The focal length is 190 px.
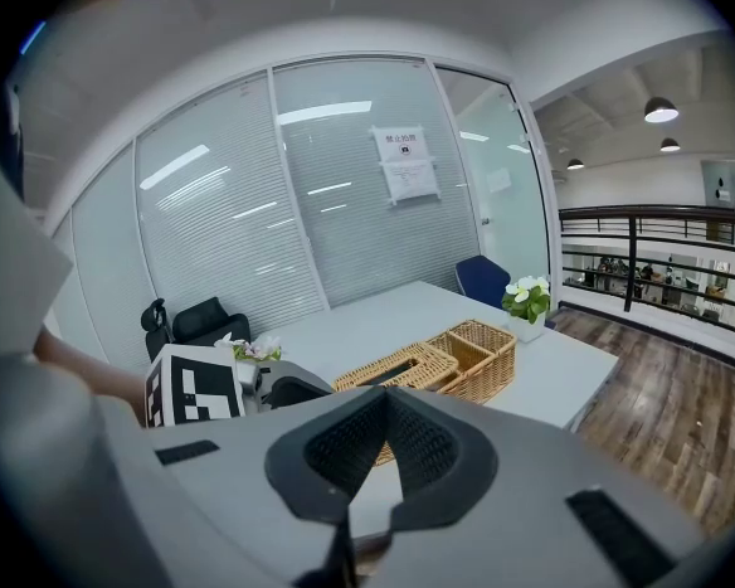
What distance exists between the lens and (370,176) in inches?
39.64

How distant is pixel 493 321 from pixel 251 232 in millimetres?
1201

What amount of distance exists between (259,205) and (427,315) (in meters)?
1.029

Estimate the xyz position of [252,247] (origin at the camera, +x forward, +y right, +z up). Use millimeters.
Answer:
(977, -645, 257)

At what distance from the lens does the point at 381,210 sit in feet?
3.468

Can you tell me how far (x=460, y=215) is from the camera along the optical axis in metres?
1.134

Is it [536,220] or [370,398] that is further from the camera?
[536,220]

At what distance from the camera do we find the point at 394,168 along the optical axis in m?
1.001

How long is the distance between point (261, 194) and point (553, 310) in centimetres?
273.3

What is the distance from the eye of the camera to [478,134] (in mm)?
1118

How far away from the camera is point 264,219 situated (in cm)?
96.1

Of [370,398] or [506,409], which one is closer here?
[370,398]

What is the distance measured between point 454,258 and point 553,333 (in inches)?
36.36

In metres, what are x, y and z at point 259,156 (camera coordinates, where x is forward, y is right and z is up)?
(0.882, -0.626, 0.772)

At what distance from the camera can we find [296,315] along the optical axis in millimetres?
1087

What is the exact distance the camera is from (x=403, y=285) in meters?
1.160

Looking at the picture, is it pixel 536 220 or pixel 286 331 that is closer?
pixel 286 331
